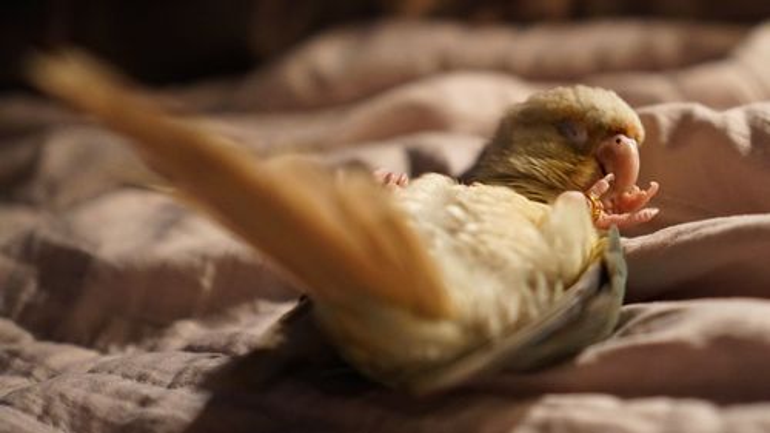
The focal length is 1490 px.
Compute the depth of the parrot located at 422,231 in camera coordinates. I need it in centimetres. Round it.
41 centimeters
